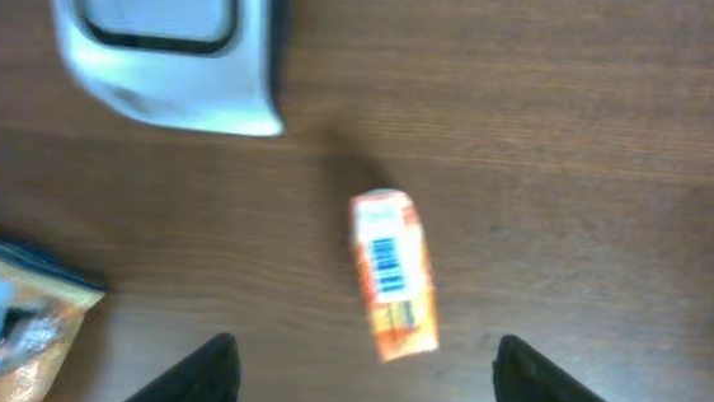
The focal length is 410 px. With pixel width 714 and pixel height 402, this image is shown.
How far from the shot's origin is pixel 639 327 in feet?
0.739

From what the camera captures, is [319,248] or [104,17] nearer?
[104,17]

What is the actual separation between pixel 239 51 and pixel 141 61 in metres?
0.044

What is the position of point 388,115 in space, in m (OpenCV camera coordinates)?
(0.018, -0.049, 0.235)

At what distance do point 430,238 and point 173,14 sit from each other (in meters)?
0.166

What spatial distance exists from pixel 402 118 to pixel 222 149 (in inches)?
4.13

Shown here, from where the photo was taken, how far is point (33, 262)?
0.240 meters

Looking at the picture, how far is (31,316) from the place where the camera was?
0.217m

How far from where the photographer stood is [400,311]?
0.183 meters

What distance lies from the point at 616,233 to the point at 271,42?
0.213 m

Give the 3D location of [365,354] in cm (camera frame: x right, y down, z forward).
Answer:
(0.5, 8.8, 23.5)

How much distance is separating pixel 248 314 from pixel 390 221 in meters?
0.111

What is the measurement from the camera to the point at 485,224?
0.759 feet

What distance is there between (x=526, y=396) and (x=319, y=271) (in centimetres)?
17.0

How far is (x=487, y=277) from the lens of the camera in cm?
23.1

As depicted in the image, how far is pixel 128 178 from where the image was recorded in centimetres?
24.5

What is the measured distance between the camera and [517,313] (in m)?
0.230

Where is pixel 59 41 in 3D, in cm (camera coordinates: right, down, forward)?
(-17.8, -9.5, 24.8)

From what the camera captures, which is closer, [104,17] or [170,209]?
[104,17]

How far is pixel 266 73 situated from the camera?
0.191 metres
